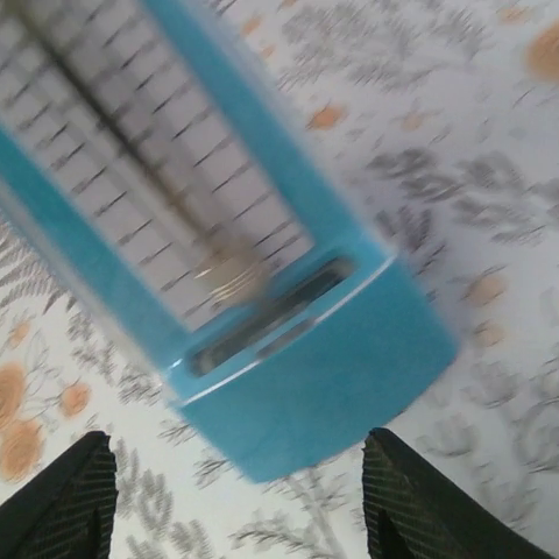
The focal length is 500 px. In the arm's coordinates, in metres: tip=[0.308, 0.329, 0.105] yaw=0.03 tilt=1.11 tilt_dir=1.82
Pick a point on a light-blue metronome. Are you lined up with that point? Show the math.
Light-blue metronome: pixel (322, 355)
Going straight down, the gripper lands at: (363, 539)
Offset right in the picture: about 0.006 m (measured in the arm's xy plane; from this camera angle, the point appears left of the landing spot)
Offset up in the picture: about 0.041 m
Picture right, in the arm's axes = (cos(yaw), sin(yaw)) = (cos(0.03), sin(0.03)) = (1.000, 0.030)
Picture up, in the arm's axes = (-sin(yaw), cos(yaw)) = (-0.030, 1.000)
Move = offset right * picture right + offset up * picture up = 0.006 * (1.000, 0.030) + 0.041 * (-0.030, 1.000) = (0.005, 0.041) m
Target = tip + move = (0.308, 0.329) + (0.005, 0.041) = (0.313, 0.370) m
Distance to move = sqrt(0.005^2 + 0.041^2) = 0.041 m
Lined up (within 0.02 m)? 0.041 >= 0.02, so no
